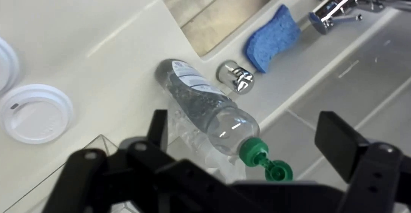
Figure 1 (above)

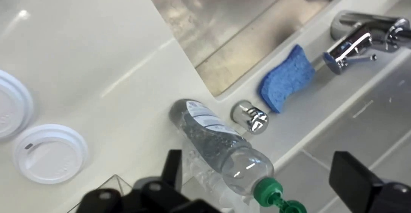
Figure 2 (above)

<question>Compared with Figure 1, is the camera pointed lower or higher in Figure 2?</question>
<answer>higher</answer>
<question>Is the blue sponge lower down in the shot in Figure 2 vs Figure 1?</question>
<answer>yes</answer>
